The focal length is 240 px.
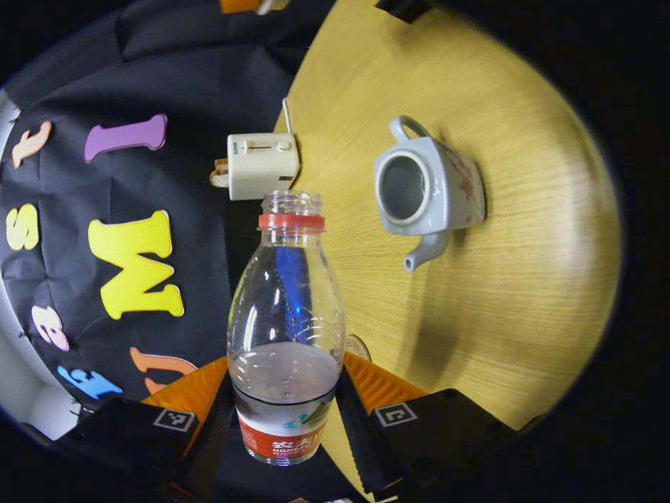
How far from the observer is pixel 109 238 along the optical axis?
0.43 m

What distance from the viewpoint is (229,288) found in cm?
59.0

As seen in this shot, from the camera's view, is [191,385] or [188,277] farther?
[188,277]

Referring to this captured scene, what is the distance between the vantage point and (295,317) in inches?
3.39

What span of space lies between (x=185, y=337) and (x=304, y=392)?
0.68 m

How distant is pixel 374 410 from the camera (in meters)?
0.07

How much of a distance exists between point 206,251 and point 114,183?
40.0cm

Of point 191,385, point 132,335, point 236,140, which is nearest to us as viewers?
point 191,385

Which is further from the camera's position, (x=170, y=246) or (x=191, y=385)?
(x=170, y=246)

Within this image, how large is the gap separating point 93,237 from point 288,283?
2.551ft

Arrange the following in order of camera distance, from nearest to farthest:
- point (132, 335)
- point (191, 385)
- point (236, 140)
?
point (191, 385) → point (236, 140) → point (132, 335)

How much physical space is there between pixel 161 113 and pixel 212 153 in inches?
9.35

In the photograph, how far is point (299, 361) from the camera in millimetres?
85

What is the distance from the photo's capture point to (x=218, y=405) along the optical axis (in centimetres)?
7.0

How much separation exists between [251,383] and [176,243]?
602 mm

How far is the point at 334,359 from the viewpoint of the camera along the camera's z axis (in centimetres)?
9.5

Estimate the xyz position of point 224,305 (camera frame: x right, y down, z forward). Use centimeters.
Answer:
(-31.4, 17.9, 58.7)

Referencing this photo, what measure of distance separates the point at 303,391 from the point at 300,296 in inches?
1.97

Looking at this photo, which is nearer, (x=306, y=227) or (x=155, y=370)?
(x=306, y=227)

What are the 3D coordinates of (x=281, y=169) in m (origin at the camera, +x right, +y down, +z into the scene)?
(-0.100, -0.186, 0.419)

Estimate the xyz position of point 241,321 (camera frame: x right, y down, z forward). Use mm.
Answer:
(-38, 33, 85)

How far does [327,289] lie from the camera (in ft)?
0.31

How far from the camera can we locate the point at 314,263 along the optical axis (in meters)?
0.09
